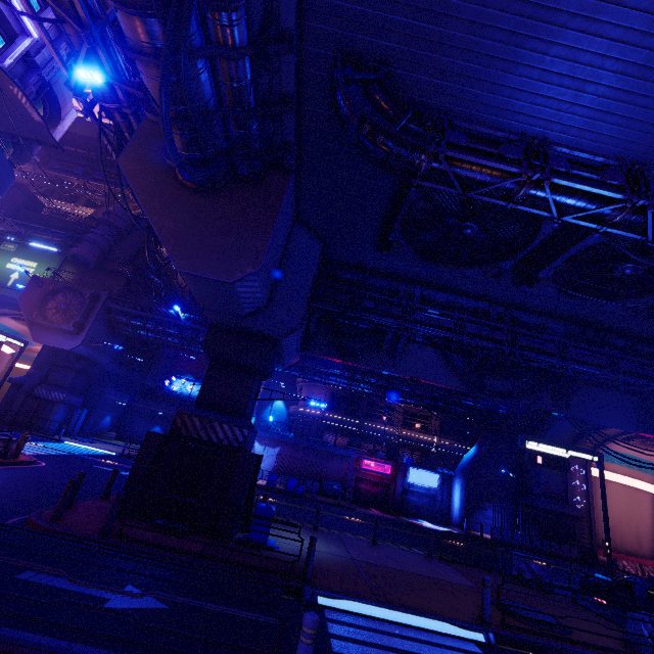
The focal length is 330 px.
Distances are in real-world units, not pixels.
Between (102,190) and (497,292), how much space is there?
6948cm

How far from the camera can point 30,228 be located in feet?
128

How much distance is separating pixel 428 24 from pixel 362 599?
14.3 meters

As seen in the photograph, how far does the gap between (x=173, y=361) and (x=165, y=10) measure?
1927 inches

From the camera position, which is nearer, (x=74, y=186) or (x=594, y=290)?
(x=594, y=290)

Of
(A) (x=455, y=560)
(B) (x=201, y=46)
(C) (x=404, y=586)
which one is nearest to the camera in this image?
(B) (x=201, y=46)

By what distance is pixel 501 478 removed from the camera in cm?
3425

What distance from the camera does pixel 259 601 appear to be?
4.65m

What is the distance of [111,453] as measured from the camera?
1069 inches

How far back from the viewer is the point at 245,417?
1329 cm

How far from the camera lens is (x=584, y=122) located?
8711 mm

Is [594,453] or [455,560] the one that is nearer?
[455,560]

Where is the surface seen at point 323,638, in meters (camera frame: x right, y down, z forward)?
(-0.07, 6.33, 6.65)

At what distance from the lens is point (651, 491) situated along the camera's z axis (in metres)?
36.0

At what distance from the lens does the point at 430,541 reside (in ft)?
51.6

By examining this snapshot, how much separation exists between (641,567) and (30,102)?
51973mm

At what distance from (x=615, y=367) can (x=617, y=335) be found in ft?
10.4

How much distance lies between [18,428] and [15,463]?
17.3 m

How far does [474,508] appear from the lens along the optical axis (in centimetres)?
3297

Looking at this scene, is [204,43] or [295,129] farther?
[295,129]

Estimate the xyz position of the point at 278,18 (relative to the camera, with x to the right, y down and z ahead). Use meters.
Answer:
(-1.16, -7.35, 7.80)

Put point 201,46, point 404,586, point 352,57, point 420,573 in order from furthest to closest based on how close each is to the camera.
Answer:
point 420,573
point 404,586
point 352,57
point 201,46

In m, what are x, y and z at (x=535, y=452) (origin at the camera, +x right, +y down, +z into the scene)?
(12.80, 7.67, 20.03)
